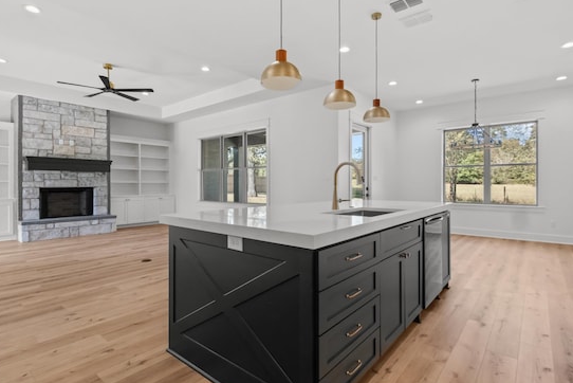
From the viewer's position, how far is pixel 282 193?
6251 millimetres

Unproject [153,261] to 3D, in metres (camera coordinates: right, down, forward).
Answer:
(-1.92, 1.02, 4.37)

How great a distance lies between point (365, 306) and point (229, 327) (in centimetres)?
73

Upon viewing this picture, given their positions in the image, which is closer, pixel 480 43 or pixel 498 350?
pixel 498 350

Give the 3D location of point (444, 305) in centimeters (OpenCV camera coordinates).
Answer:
(147, 106, 278)

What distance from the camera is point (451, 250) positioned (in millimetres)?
5061

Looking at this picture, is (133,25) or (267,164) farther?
(267,164)

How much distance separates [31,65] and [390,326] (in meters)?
6.66

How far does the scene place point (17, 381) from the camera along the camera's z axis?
1705 mm

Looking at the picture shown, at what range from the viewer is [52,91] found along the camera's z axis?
637 centimetres

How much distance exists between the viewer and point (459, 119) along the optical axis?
21.6 feet

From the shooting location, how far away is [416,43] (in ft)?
12.9

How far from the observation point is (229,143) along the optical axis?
7.58 meters

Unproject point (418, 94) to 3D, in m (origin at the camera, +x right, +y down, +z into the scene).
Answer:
(2.66, -1.95, 6.13)

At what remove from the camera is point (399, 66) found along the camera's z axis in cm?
466

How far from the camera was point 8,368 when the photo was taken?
1827 mm

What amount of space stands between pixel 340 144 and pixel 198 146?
4402mm

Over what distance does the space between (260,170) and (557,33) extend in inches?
205

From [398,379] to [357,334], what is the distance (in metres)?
0.46

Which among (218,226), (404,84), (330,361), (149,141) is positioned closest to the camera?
(330,361)

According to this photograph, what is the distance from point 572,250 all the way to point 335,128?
4471 mm

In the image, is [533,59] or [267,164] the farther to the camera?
[267,164]

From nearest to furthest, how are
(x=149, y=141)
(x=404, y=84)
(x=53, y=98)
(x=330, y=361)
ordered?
(x=330, y=361) < (x=404, y=84) < (x=53, y=98) < (x=149, y=141)
